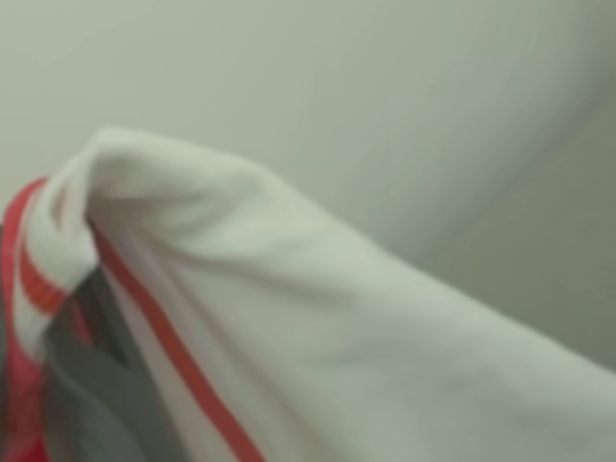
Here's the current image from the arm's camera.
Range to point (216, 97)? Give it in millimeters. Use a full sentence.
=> Point (216, 97) appears at a camera distance of 882 millimeters.
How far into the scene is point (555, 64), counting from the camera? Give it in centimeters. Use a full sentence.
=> Point (555, 64) lies at roughly 139.3 centimeters from the camera.
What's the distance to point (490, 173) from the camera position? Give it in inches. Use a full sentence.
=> In camera coordinates, point (490, 173) has a depth of 50.6 inches.
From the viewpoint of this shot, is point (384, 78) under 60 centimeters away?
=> no
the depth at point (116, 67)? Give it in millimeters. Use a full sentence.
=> Measured from the camera, point (116, 67) is 780 millimeters away.
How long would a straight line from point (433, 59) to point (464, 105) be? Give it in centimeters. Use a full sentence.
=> The vector from point (433, 59) to point (464, 105) has a length of 9.9 centimeters.
